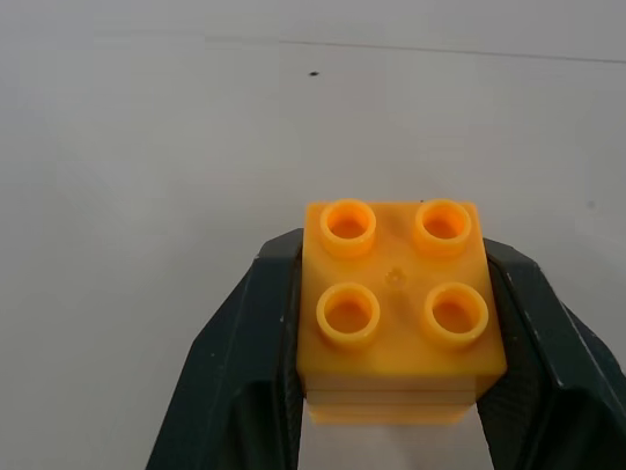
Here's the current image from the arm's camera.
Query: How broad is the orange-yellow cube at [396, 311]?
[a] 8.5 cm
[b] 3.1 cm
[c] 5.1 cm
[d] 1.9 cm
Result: [b]
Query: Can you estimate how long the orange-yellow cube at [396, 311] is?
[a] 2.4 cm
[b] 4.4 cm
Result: [b]
